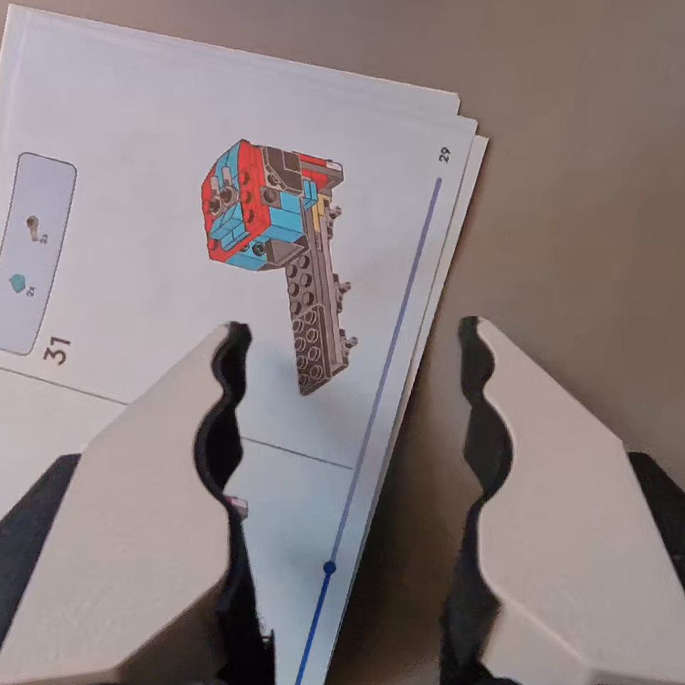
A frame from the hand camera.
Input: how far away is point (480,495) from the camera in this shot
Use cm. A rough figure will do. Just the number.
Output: 16
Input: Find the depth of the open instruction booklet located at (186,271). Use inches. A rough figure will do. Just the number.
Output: 7
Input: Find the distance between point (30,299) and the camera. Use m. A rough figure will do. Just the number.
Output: 0.17
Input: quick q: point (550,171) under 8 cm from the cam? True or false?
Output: false
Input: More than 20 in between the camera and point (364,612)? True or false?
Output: false
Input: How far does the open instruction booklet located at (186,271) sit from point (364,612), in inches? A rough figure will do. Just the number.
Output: 4
